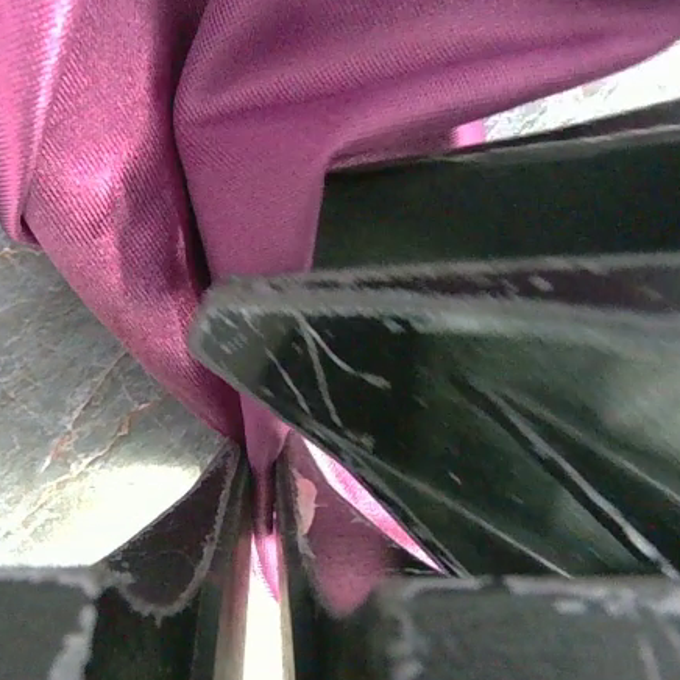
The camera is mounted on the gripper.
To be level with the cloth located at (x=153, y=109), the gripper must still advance 0.01 m.
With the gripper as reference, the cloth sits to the left.
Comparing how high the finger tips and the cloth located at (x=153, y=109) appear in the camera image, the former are lower.
